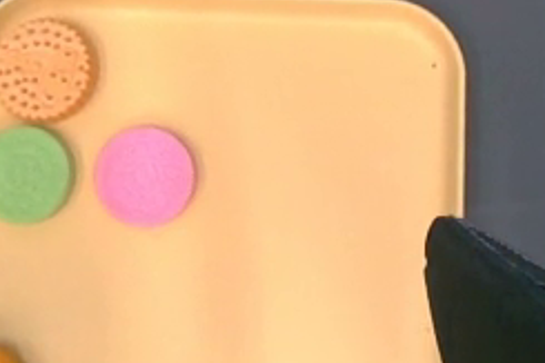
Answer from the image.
> If the wrist camera were rolled a full turn about its viewing axis before the shot, which side of the green round at (23, 174) would the pink round at (145, 174) appear on, right or left?
Right
> If you counted objects on each side of the photo's vertical midline, which side's count, right or left, would leave out the green round at (23, 174)?
Right
> Which side of the pink round at (145, 174), left or right in the camera view, faces away from the dotted orange round at (43, 70)?
Right
> If someone viewed this photo upside down, would the pink round at (145, 174) look lower than the dotted orange round at (43, 70) to them?
No
